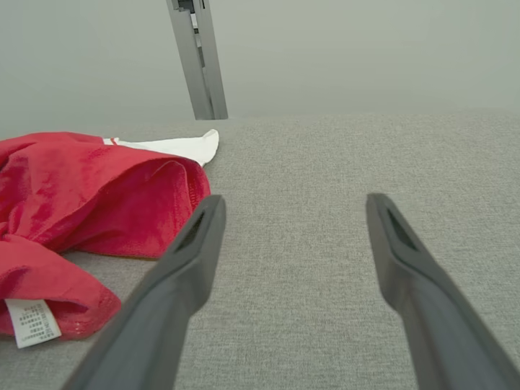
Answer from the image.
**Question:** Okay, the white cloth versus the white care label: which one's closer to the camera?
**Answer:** The white care label.

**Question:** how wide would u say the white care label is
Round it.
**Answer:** Approx. 1 inch.

